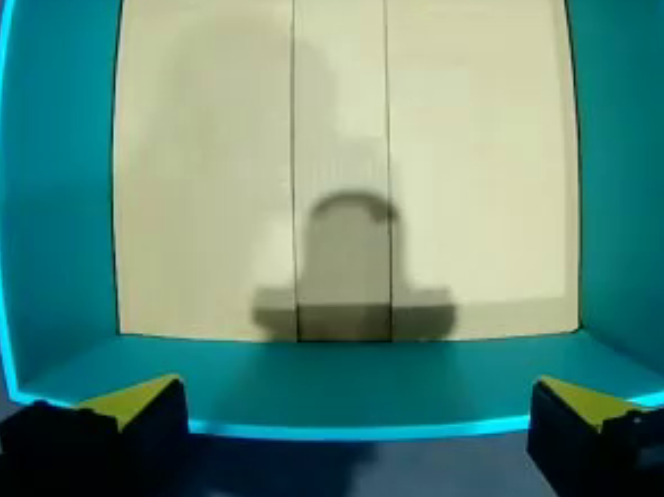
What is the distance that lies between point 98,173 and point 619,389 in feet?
1.20

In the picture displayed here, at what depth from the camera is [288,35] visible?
0.32m

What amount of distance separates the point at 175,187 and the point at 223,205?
0.04 meters

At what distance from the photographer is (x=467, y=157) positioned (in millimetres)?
325

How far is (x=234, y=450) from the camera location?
1.179 feet

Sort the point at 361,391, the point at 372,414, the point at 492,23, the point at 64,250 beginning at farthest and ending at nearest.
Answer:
the point at 492,23 > the point at 64,250 > the point at 361,391 > the point at 372,414

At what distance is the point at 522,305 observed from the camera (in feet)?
1.09

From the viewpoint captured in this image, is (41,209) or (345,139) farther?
(345,139)

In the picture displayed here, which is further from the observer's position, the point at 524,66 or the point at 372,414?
the point at 524,66

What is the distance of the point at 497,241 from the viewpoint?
329 mm

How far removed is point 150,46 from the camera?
0.33 metres

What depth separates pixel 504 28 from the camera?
0.31 m

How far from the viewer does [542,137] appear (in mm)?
320

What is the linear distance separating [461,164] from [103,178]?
0.872 ft

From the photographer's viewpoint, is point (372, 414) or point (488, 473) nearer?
point (372, 414)

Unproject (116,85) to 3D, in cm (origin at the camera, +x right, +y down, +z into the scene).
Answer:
(-17.3, -12.4, 33.6)

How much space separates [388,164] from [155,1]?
8.95 inches

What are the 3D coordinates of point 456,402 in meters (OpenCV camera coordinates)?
(0.060, 0.077, 0.224)

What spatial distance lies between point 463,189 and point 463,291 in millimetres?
73

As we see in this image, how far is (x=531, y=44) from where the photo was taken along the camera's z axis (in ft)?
1.02

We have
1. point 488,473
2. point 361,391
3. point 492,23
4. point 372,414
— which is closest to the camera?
point 372,414

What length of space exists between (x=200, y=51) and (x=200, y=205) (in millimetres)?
115

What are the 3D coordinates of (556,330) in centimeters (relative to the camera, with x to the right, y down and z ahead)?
(16.8, 6.4, 33.2)
